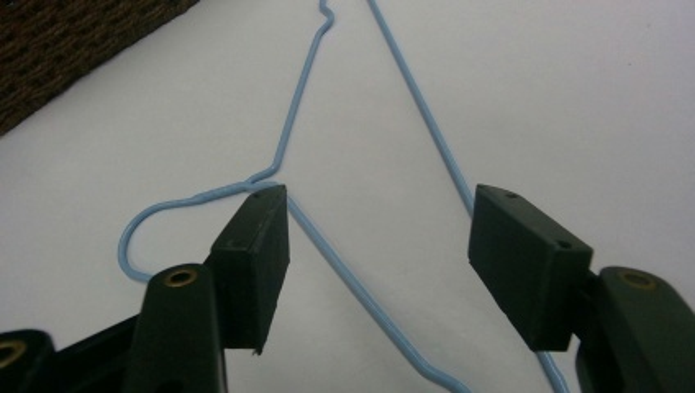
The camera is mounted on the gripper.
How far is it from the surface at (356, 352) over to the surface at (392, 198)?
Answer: roughly 81 millimetres
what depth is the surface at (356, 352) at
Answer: roughly 162 millimetres
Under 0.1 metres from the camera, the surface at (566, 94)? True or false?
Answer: false
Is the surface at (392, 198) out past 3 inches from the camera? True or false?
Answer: true
